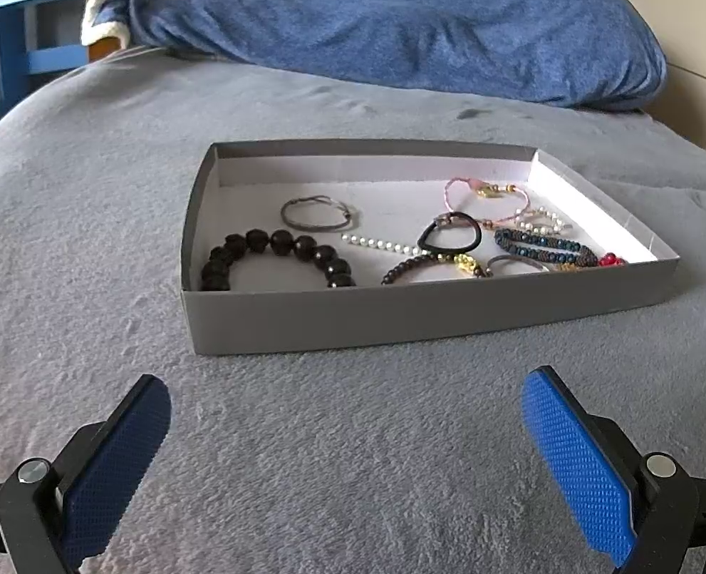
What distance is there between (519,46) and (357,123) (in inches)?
24.31

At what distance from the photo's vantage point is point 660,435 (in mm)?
162

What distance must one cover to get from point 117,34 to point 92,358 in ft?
2.768

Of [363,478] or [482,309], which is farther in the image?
[482,309]

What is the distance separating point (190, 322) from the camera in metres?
0.172

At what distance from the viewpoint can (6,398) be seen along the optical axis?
144 millimetres

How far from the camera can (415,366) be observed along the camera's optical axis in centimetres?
19.6

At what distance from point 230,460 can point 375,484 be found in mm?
53

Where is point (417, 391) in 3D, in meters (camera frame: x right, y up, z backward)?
(0.028, -0.045, -0.184)

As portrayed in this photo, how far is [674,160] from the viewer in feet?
1.944

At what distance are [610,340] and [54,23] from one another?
2.043 metres

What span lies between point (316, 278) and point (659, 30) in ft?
6.330

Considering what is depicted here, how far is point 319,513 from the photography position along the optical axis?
5.32 inches

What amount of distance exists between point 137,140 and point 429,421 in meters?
0.394

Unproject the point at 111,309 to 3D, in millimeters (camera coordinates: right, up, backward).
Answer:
(-124, -14, -202)

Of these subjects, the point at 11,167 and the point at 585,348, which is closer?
the point at 585,348

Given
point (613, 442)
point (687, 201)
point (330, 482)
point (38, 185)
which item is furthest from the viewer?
point (687, 201)

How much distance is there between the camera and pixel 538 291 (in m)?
0.204

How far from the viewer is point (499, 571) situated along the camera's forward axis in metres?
0.118

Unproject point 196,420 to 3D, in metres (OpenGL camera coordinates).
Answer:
(-0.061, -0.053, -0.160)

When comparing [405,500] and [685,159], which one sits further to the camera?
[685,159]

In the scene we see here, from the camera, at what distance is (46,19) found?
4.043 ft

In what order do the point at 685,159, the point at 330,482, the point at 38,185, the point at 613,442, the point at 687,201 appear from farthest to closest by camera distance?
the point at 685,159 → the point at 687,201 → the point at 38,185 → the point at 330,482 → the point at 613,442
